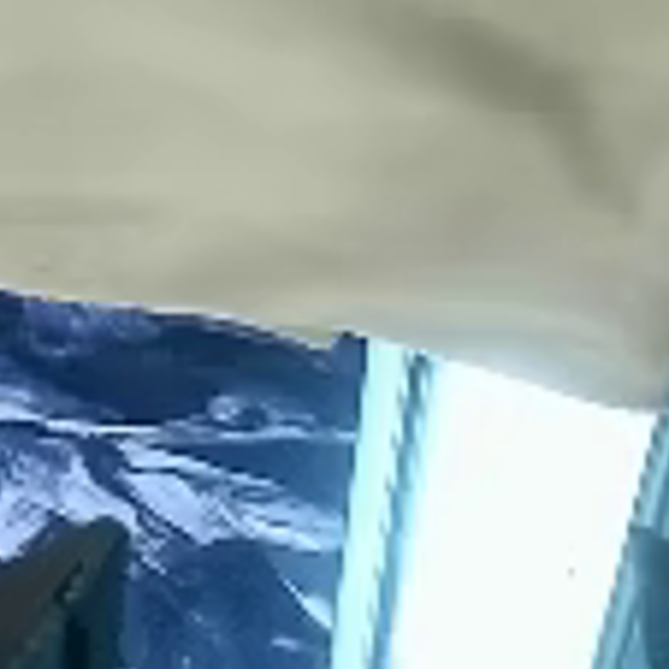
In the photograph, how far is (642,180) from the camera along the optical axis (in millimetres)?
235

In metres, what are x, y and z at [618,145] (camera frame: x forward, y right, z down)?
(0.235, 0.049, -0.033)

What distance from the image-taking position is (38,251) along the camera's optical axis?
27.2cm

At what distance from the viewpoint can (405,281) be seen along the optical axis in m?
0.249

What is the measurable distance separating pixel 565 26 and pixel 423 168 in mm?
35

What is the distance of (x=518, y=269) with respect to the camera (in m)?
0.243

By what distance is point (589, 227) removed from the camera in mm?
238

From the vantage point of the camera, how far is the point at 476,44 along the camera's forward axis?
9.22 inches

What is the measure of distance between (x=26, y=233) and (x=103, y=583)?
0.421 ft

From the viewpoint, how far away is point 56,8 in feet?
0.796

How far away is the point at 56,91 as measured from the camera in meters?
0.251

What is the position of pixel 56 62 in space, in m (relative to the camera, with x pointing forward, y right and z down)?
(0.248, -0.050, -0.049)

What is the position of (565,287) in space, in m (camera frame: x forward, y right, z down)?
(0.243, 0.041, -0.008)

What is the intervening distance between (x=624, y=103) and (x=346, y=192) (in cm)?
5.2

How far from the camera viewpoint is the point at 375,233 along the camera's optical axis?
0.247 meters

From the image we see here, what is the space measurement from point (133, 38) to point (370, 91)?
0.142 ft

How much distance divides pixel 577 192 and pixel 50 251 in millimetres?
105

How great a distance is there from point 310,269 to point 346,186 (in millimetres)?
22
